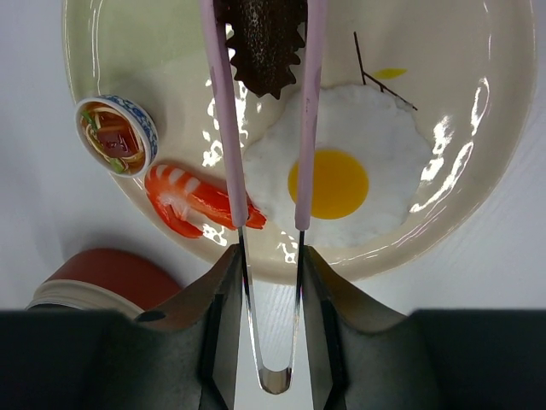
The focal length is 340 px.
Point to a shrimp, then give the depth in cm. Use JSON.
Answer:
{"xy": [192, 201], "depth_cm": 18.3}

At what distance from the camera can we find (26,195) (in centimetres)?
24.3

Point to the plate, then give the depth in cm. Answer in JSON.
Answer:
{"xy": [153, 52], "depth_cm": 15.4}

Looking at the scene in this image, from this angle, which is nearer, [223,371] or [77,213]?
[223,371]

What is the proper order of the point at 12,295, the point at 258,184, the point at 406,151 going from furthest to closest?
the point at 12,295 → the point at 258,184 → the point at 406,151

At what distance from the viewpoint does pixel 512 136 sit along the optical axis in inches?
5.47

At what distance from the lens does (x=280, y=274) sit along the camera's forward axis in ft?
0.714

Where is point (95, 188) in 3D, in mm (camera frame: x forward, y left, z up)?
(223, 121, 14)

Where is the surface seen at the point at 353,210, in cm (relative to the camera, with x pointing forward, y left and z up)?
(16.9, -3.9, -0.1)

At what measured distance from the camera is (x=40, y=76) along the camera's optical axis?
0.181 meters

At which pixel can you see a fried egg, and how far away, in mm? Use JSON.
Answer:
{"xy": [341, 184], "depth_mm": 161}

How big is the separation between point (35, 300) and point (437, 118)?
0.268 meters

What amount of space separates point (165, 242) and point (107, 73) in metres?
0.118

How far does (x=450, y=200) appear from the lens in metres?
0.162

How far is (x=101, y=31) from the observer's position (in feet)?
0.500

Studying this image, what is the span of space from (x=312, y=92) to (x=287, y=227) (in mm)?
88

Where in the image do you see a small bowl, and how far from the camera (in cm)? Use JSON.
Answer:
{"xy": [116, 135], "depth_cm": 15.5}

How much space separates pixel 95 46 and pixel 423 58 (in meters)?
0.147

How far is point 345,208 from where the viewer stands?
17.0 centimetres

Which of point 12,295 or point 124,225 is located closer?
point 124,225

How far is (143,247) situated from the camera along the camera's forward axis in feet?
0.812
